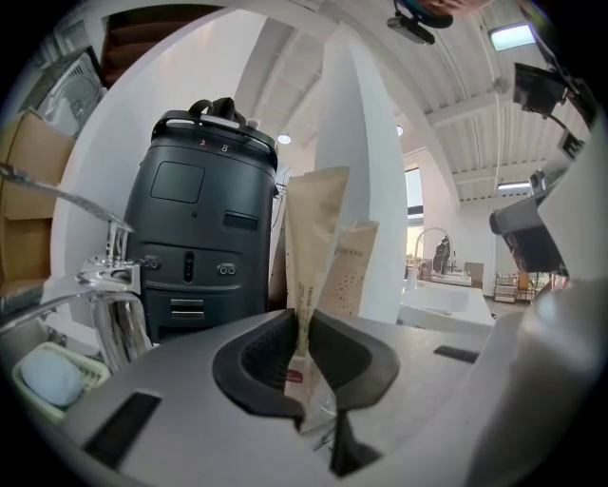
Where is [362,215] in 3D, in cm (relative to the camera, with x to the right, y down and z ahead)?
(12.1, -5.5, 28.2)

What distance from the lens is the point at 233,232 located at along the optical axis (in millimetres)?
432

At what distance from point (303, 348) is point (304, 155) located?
293.11 inches

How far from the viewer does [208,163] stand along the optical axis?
0.374m

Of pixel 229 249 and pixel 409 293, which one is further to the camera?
pixel 409 293

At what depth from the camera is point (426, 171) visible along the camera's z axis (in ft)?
12.782

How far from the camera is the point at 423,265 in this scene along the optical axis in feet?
12.276

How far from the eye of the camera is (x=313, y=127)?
4928 millimetres

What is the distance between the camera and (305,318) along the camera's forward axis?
0.323ft

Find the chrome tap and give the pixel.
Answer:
(119,305)

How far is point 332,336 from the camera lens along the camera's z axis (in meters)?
0.074

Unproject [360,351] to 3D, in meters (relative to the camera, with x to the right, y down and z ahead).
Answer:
(0.027, 0.052, 0.056)

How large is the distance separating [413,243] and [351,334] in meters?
6.043

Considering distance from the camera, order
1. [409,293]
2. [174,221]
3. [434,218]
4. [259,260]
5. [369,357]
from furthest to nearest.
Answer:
[434,218], [409,293], [259,260], [174,221], [369,357]

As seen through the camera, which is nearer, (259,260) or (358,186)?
(358,186)

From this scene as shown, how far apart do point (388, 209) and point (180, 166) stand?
601 mm

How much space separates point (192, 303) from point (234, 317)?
0.144 metres

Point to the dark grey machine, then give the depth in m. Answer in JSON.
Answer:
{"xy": [204, 229], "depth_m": 0.379}

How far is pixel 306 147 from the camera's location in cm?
614.3
